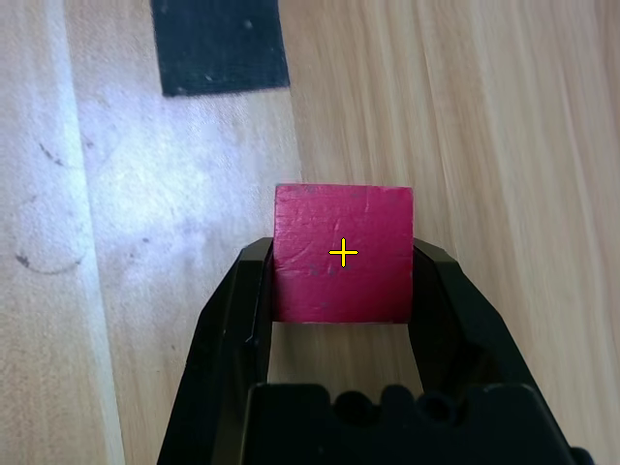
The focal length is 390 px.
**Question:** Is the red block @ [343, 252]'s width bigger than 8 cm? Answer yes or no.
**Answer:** No.

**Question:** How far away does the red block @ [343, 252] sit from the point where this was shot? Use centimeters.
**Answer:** Somewhere near 11.4 cm.

